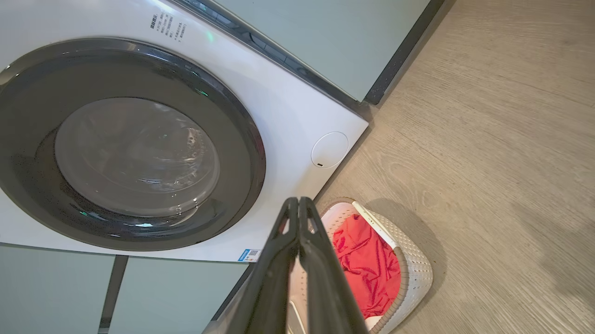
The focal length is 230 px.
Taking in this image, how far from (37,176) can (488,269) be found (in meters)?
0.790

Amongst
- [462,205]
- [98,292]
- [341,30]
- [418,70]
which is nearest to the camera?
[462,205]

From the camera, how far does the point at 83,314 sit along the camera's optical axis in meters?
0.675

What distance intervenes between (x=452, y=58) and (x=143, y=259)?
0.936 metres

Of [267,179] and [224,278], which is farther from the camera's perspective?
[224,278]

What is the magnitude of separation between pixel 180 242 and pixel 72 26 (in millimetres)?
486

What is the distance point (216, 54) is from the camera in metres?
0.403

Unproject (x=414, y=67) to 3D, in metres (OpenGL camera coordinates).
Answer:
(0.308, 0.255, -0.585)

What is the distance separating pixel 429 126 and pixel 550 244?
29.1cm

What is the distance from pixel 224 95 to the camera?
1.338 feet

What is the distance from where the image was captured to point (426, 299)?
40.9 cm

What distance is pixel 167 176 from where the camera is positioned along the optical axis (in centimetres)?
53.1

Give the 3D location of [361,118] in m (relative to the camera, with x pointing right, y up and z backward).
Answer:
(0.173, 0.124, -0.598)

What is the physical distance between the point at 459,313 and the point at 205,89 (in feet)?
1.868

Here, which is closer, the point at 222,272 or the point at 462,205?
the point at 462,205

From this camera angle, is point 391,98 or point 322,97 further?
point 391,98

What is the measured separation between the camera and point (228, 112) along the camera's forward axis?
1.409 feet

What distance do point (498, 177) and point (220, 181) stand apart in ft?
1.794

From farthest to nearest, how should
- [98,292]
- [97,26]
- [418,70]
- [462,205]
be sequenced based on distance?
[98,292] → [418,70] → [462,205] → [97,26]

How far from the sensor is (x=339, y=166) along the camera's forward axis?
0.702 m

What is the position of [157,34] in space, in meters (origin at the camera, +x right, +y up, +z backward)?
(-0.222, 0.212, -0.358)

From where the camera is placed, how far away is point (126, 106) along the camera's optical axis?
40.6 centimetres

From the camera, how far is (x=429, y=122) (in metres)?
0.510
